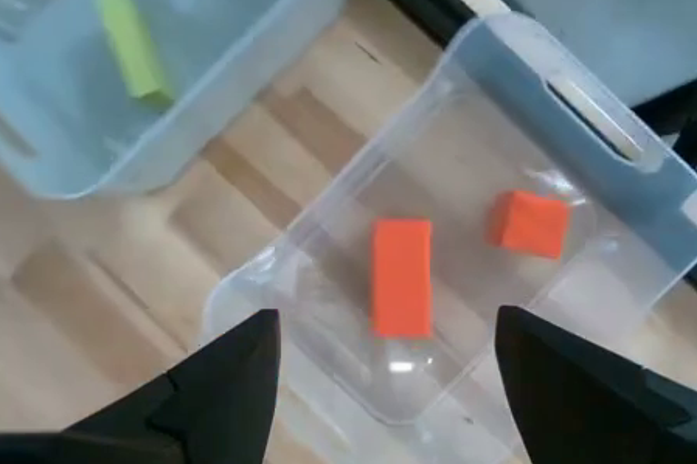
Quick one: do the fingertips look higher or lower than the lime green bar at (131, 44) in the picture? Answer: Lower.
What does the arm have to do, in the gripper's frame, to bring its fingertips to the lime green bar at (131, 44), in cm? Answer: Left 12.6 centimetres, up 6.1 centimetres and forward 19.1 centimetres.
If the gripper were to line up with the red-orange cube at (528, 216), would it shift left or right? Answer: Right.
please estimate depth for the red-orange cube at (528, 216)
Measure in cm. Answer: 25.8 centimetres.
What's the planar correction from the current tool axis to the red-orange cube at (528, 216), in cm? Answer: Right 8.3 centimetres and down 2.2 centimetres.
